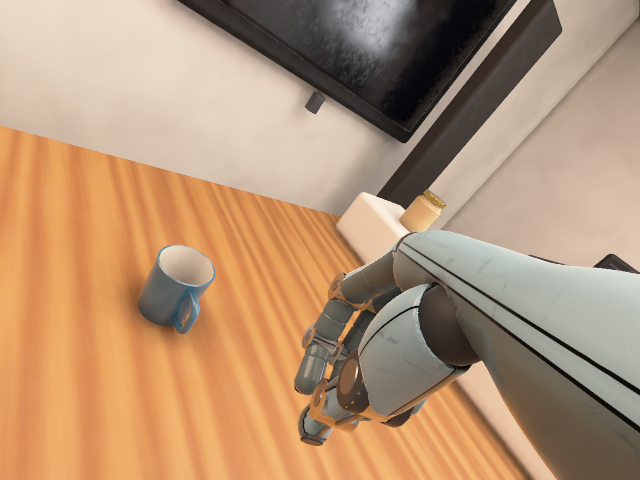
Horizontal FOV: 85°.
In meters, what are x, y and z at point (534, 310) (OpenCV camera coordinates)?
(0.042, 0.014, 0.068)

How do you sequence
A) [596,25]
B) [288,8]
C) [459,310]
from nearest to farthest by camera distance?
[459,310], [288,8], [596,25]

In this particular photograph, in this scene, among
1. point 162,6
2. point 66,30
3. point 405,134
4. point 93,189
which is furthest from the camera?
point 405,134

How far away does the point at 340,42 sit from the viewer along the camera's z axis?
1383 mm

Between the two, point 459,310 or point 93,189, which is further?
point 93,189

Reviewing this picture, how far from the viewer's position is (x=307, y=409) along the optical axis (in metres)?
0.17

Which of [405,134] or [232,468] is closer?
[232,468]

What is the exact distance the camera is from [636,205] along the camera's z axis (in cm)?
233.3

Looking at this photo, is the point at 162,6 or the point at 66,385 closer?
the point at 66,385

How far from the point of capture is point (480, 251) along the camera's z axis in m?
0.10

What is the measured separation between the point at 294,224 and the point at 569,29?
2.34m

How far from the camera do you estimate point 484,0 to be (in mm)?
1588

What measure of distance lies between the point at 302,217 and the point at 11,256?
0.77 m

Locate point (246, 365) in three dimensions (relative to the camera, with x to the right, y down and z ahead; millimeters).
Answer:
(-117, 200, 556)

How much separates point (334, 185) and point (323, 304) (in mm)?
1360

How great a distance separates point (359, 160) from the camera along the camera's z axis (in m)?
2.05

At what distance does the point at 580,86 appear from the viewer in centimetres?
263.1

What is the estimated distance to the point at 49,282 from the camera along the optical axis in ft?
1.55

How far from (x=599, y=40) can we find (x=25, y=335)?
337.8 centimetres

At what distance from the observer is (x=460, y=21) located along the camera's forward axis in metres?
1.60

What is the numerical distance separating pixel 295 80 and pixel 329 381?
154.2 centimetres

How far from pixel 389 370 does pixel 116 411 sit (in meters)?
0.41

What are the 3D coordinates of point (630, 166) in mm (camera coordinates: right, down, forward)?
(2111, -500, 2378)
